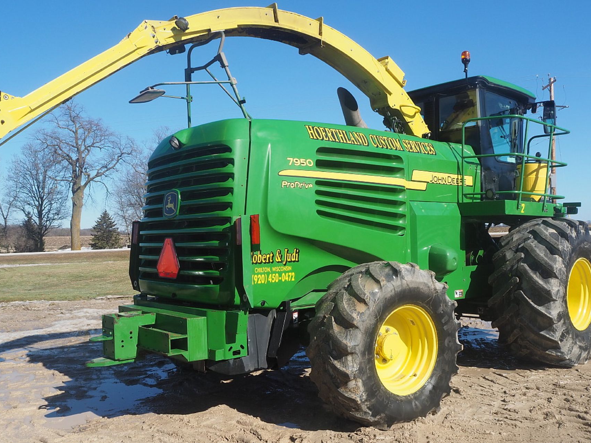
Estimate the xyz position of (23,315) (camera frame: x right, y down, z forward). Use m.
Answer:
(-5.36, 1.86, 10.55)

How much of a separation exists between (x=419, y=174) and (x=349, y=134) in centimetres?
106

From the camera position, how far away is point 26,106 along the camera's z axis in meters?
4.88

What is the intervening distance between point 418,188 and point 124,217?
48316 millimetres

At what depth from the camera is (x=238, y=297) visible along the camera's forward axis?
445 centimetres

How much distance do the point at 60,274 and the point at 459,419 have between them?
59.2ft

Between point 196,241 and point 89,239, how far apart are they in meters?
50.7

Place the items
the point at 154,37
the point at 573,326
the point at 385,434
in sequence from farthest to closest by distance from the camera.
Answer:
1. the point at 573,326
2. the point at 154,37
3. the point at 385,434

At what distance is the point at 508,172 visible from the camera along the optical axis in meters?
7.12

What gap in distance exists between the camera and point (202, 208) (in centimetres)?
473

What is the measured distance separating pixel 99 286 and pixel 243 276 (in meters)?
12.8

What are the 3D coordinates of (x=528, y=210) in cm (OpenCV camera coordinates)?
(283, -13, 659)

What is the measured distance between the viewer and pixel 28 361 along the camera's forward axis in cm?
695

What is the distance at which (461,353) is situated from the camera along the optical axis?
283 inches

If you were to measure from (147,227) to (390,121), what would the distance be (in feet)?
11.5

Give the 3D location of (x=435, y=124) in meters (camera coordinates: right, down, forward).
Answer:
(1.92, -1.33, 7.39)

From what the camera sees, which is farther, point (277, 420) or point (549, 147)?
point (549, 147)

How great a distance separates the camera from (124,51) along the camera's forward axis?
16.9ft

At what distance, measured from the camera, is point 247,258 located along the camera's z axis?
4.34 metres

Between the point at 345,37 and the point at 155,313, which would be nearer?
the point at 155,313

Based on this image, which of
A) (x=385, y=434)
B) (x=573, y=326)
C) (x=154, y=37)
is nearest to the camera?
(x=385, y=434)

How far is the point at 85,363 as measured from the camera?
271 inches
